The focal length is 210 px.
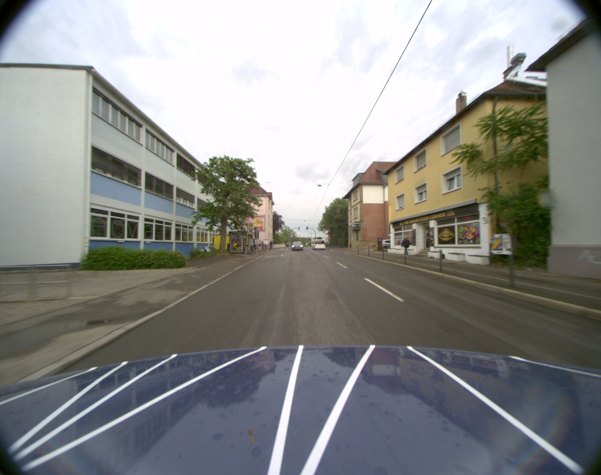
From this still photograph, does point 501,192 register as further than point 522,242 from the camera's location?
Yes

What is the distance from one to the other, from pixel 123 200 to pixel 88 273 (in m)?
5.47

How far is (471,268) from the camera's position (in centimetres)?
1138

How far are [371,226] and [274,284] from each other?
29480 mm

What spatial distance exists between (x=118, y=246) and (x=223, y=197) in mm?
8999

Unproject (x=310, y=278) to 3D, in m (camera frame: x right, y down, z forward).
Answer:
(0.39, 1.61, 8.89)

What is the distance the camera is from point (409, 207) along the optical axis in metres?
19.6

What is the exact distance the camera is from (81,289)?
287 inches

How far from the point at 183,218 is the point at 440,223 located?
22.9m

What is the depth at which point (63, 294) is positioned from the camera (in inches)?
268

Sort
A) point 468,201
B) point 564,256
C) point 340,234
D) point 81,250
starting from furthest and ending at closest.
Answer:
point 340,234
point 468,201
point 81,250
point 564,256

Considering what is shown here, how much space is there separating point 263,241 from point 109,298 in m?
27.3

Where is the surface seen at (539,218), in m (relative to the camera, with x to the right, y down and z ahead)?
(10.04, -0.90, 8.91)

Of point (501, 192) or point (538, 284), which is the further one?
point (501, 192)

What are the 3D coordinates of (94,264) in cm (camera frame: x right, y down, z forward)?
(-1077, 130, 1096)

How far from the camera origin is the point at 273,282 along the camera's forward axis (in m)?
8.21

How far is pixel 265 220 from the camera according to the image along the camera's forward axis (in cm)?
4117

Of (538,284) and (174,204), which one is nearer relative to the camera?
(538,284)

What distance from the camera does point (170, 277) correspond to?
9371 millimetres

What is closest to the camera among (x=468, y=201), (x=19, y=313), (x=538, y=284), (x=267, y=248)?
(x=19, y=313)

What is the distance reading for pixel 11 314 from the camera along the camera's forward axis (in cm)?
503

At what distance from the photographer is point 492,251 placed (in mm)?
11248

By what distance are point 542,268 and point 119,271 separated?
20128 millimetres
